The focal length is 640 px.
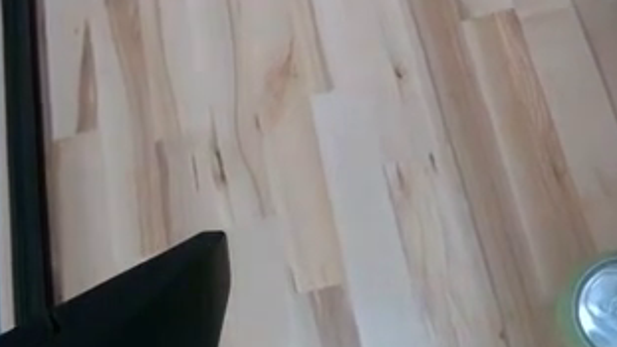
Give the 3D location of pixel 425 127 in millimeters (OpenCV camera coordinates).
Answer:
(92, -35, 491)

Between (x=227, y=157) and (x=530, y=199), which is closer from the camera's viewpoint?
(x=530, y=199)

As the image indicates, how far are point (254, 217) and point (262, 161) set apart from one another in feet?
0.15

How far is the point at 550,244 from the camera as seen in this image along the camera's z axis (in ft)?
1.44

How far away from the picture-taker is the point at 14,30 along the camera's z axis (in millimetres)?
607

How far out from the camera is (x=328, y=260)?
480mm

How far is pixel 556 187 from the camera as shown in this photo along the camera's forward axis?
17.72 inches

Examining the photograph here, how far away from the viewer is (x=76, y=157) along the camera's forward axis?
563mm

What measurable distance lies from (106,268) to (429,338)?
256mm

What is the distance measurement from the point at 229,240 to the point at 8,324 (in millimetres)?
175

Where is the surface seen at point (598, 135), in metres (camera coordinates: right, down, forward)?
(0.215, -0.028, 0.453)

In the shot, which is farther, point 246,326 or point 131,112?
point 131,112

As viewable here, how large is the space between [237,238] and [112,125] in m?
0.15

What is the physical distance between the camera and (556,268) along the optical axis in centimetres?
43.3

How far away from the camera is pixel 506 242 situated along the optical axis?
1.470 feet

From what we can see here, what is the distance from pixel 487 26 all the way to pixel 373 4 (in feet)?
0.32

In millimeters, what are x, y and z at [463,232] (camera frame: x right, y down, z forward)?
(113, 43, 459)

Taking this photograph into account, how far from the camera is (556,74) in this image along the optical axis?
476 mm

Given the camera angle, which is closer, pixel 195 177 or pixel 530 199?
pixel 530 199

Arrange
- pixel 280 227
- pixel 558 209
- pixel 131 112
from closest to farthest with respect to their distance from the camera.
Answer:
pixel 558 209 < pixel 280 227 < pixel 131 112

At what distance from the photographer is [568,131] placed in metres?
0.46

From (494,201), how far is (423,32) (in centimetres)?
15.3

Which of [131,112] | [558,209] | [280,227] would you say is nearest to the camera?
[558,209]
